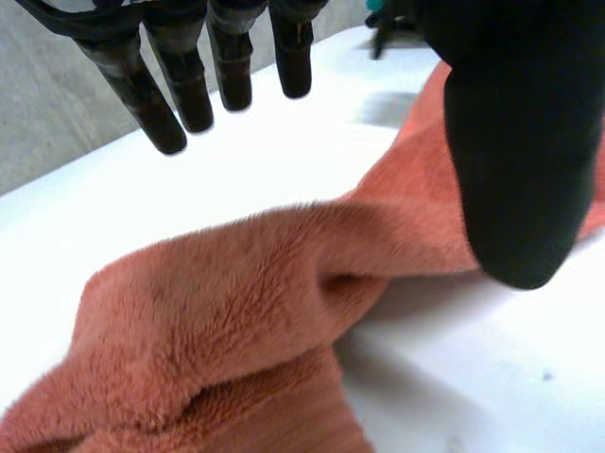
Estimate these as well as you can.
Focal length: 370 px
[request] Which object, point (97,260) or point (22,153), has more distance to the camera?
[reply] point (22,153)
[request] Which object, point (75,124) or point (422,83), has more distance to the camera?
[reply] point (75,124)
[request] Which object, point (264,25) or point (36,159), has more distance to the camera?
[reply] point (264,25)
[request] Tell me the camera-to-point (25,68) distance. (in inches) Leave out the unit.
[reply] 20.7
